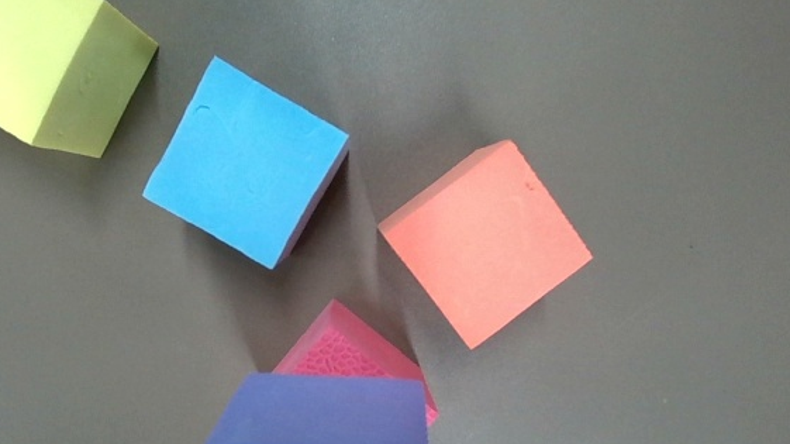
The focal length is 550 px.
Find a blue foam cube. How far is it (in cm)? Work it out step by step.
Pixel: (248, 159)
Edges: (207, 232), (284, 98)
Apparent size = √((284 − 207)² + (232 − 98)²) = 155 px
Actual size ≈ 6.0 cm
Distance = focal length × actual size ÷ apparent size = 550 × 6.0 ÷ 155 = 21.3 cm
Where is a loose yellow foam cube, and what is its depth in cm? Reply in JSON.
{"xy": [27, 44], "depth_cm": 20.2}
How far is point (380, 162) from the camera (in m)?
0.270
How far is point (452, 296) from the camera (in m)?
0.220
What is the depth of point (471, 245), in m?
0.217
